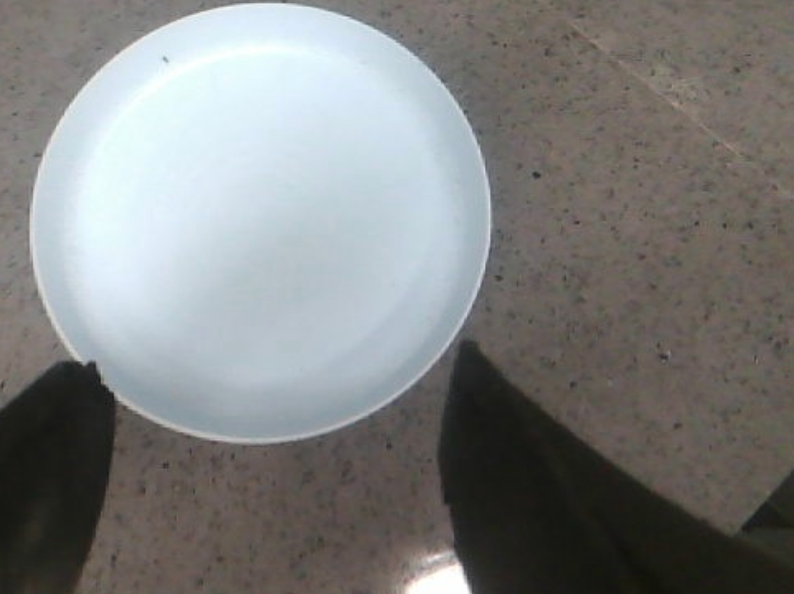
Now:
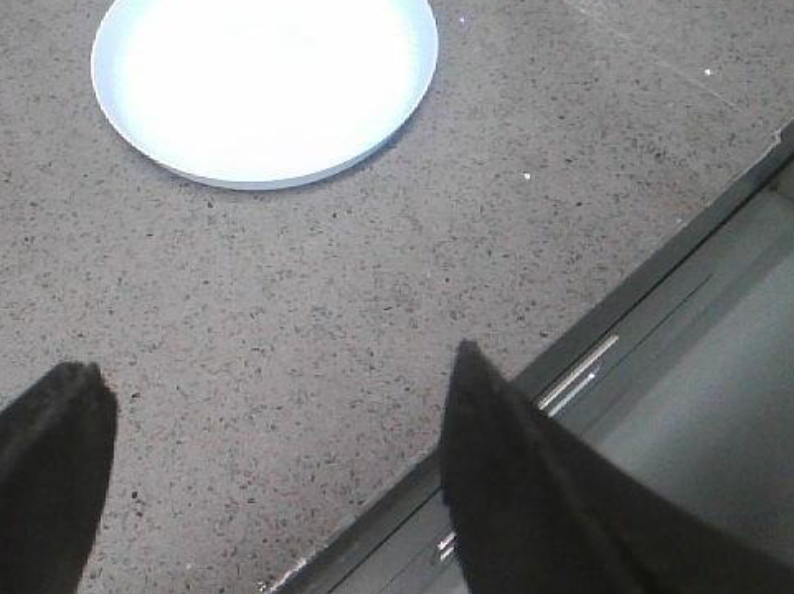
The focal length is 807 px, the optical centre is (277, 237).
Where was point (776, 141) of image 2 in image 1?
out of view
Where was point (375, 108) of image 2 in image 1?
[410, 291]
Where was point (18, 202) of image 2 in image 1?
out of view
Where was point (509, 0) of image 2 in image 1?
[576, 89]
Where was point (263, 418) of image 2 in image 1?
out of view
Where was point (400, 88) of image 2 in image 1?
[441, 261]
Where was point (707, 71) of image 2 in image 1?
out of view
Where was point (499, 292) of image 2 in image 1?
hidden
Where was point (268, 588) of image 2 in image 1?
out of view
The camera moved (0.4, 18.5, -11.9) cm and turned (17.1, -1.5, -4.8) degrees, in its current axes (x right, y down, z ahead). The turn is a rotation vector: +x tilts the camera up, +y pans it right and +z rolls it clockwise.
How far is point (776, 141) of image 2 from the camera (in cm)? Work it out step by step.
Same point in image 1: out of view, so can't triangulate
Depth by eye ≈ 39.3 cm
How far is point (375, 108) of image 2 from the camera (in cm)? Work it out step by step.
Same point in image 1: (410, 291)
Lens distortion: small
Corrected for the turn = (410, 291) rotated by (-17.1, 1.5, 4.8) degrees = (426, 559)
Disparity in y = 559 − 108 = 451 px
Pixels from centre = 559 − 237 = 322 px
Depth = (focal length × move down − pixels from centre × move ahead) / disparity = (807 × 18.5 − 322 × (-11.9)) / 451 = (14929.5 − (-3831.8)) / 451 = 18761.3 / 451 = 41.6 cm
